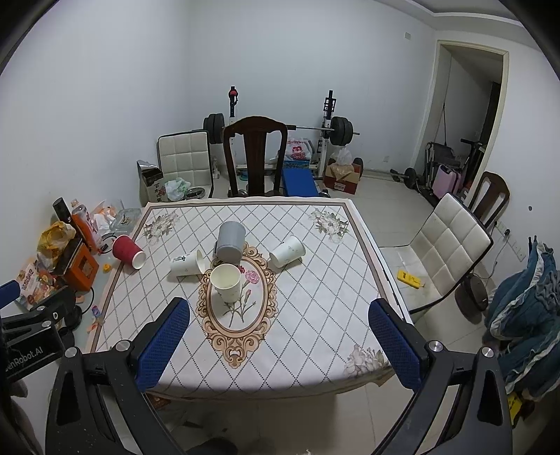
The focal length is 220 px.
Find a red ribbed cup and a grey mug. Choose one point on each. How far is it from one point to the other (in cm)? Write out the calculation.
Red ribbed cup: at (128, 251), depth ≈ 56.7 cm
Grey mug: at (229, 241), depth ≈ 60.8 cm
Gap in the image plane ≈ 34.0 cm
Depth gap = 60.8 − 56.7 = 4.1 cm
Total distance = √(gap in the image plane² + depth gap²) = √(34.0² + 4.1²) = 34.2 cm
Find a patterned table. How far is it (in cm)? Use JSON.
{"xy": [315, 315], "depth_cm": 53.5}
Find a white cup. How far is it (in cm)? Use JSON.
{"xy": [185, 263], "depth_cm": 56.4}
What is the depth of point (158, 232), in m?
0.731
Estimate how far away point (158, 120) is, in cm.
128.9
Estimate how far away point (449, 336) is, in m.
1.056
